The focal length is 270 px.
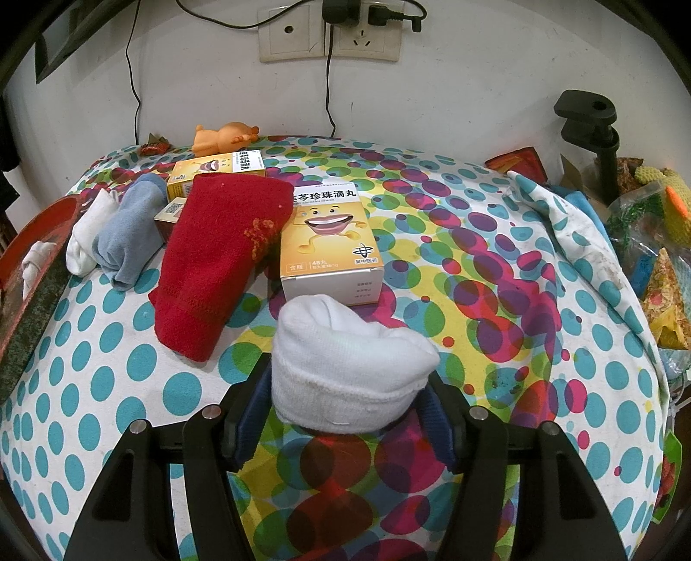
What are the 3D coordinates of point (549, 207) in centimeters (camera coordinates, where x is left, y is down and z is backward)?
(-18.4, -7.7, -17.8)

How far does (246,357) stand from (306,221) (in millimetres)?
81

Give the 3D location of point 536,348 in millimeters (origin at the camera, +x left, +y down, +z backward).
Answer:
(-102, 30, -112)

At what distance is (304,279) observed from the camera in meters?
0.12

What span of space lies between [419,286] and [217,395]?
5.05 inches

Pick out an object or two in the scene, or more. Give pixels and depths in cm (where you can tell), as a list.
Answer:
- orange toy (222, 135): 24.0 cm
- dotted cloth (476, 266): 16.9 cm
- black clamp stand (594, 130)
- white rolled sock (346, 346): 7.7 cm
- blue sock (130, 232): 13.4 cm
- red sock (220, 254): 11.6 cm

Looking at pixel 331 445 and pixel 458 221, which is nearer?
pixel 331 445

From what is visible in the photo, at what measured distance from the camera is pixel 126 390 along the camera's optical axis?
0.11 m

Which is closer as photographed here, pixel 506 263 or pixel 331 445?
pixel 331 445

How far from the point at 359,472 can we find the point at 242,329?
3.69 inches

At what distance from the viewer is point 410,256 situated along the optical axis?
17.3 centimetres

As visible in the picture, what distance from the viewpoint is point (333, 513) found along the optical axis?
0.259 ft

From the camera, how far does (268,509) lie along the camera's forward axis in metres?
0.08

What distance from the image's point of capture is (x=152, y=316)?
0.14 m

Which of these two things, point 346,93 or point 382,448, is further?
point 346,93

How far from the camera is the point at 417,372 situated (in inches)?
3.12

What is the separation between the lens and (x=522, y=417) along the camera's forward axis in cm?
9.0

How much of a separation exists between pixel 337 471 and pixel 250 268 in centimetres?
10.2
